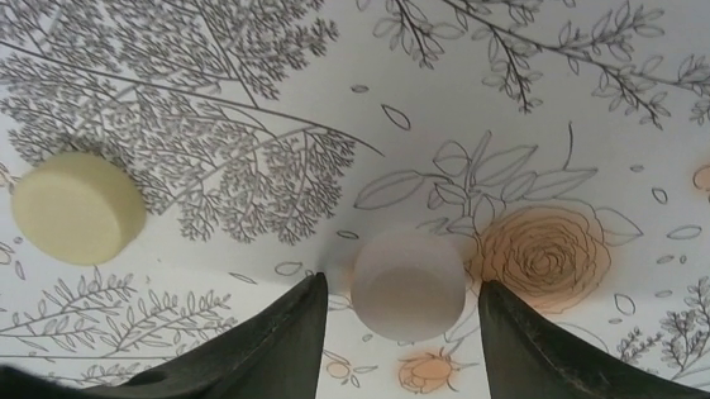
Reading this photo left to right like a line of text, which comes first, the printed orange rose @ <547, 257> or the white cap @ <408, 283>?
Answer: the white cap
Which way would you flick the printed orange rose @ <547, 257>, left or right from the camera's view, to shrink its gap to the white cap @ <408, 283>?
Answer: left
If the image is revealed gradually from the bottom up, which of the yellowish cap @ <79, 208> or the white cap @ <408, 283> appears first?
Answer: the white cap
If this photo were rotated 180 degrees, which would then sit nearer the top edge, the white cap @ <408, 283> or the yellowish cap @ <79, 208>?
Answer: the white cap
